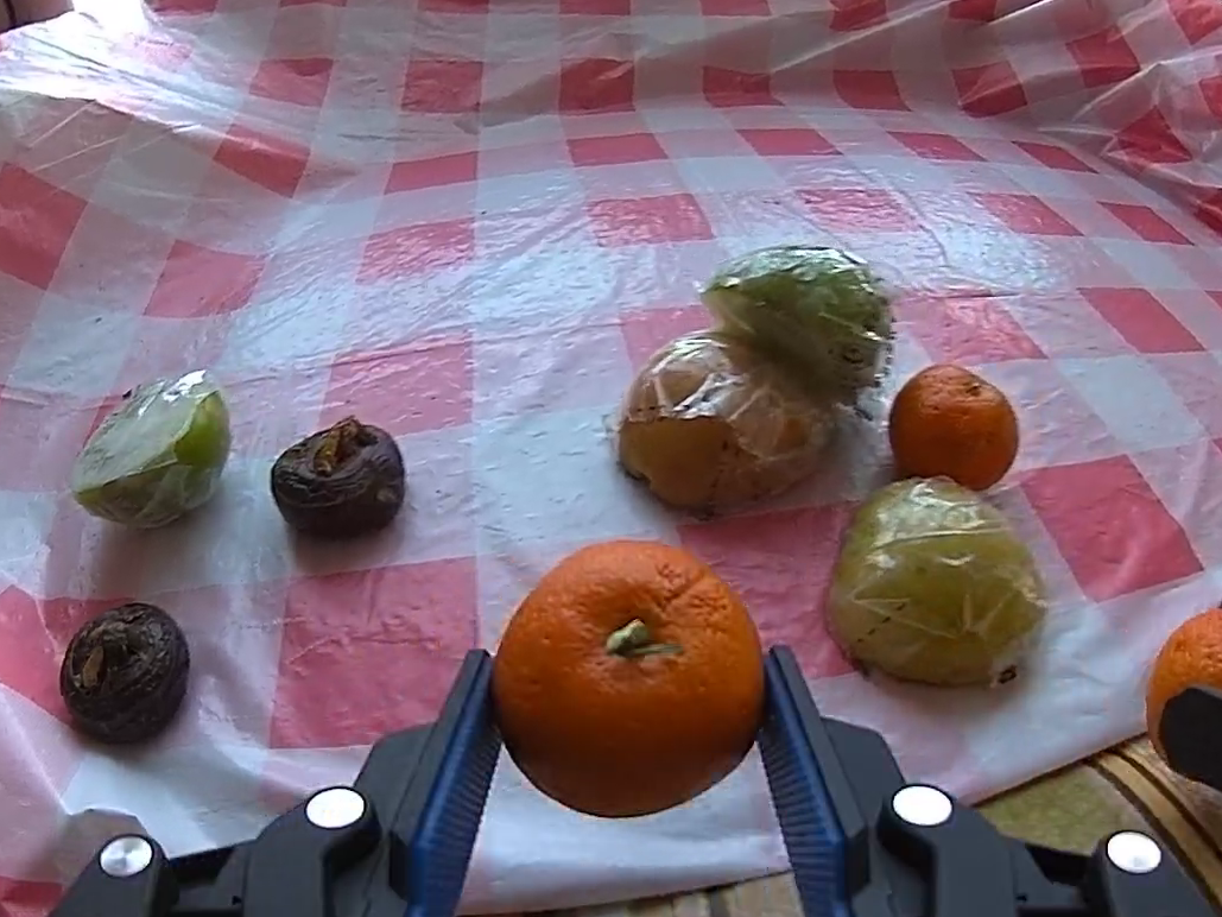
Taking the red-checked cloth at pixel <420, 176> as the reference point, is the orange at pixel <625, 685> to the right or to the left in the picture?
Right.
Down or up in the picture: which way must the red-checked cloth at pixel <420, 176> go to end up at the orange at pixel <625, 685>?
Down.
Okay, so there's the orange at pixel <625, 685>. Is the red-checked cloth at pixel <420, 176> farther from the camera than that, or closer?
Farther.
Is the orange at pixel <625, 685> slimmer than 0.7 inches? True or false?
False.
